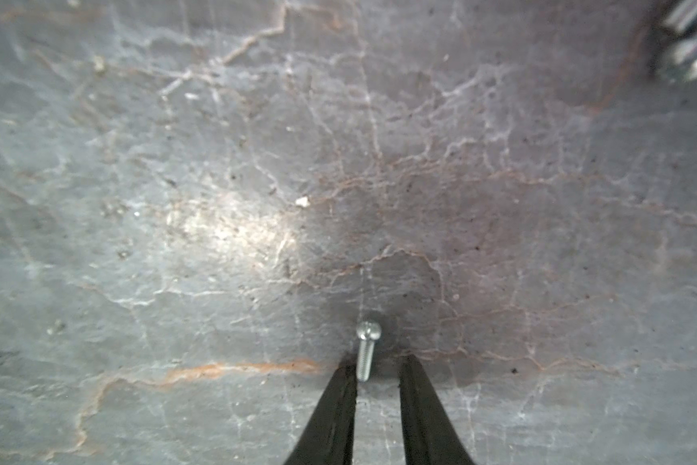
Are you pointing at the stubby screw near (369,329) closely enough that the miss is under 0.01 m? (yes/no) No.
